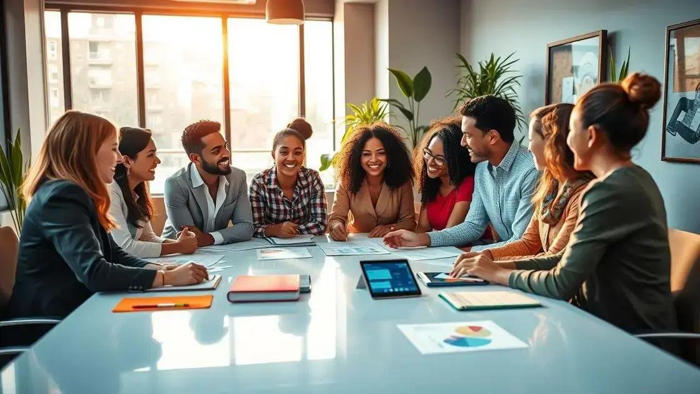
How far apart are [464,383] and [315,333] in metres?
0.45

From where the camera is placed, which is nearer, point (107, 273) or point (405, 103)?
point (107, 273)

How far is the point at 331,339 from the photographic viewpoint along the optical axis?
1.45 metres

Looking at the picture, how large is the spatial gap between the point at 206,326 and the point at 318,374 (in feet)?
1.53

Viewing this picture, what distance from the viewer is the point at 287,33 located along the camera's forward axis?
6371 millimetres

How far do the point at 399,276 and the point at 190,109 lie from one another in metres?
4.92

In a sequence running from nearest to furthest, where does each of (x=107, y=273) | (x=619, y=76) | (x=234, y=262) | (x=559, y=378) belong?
(x=559, y=378), (x=107, y=273), (x=234, y=262), (x=619, y=76)

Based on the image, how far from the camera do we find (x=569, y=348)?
4.46ft

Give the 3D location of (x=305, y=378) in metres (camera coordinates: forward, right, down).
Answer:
(1.20, -0.09, 0.36)

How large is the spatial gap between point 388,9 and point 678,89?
10.6ft

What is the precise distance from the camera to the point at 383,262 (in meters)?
1.96

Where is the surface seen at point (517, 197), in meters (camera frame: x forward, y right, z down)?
(2.81, 0.79, 0.00)

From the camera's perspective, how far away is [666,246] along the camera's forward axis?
1721mm

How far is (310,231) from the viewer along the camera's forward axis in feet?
10.6

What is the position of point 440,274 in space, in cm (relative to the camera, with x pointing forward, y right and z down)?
(210, 32, 27)

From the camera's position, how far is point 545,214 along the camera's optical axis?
2.21 meters

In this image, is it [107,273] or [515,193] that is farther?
[515,193]

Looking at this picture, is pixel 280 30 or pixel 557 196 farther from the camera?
pixel 280 30

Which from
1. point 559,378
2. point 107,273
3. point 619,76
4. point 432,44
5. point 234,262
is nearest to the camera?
point 559,378

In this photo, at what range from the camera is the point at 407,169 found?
11.3 ft

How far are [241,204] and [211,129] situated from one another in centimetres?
43

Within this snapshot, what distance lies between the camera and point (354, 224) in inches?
137

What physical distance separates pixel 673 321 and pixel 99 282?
1.74 m
